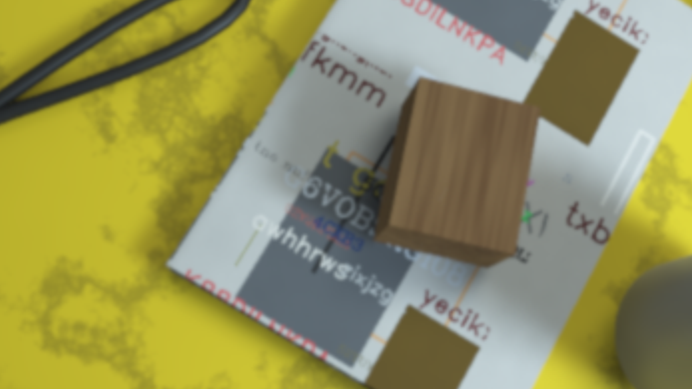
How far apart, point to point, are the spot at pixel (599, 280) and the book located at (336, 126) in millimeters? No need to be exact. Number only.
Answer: 138
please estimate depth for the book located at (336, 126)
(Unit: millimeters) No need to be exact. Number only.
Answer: 408
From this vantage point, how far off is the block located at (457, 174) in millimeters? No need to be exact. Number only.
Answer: 372
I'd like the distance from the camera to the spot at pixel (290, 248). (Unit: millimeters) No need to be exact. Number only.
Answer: 394
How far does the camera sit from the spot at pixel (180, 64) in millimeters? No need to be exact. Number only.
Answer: 417
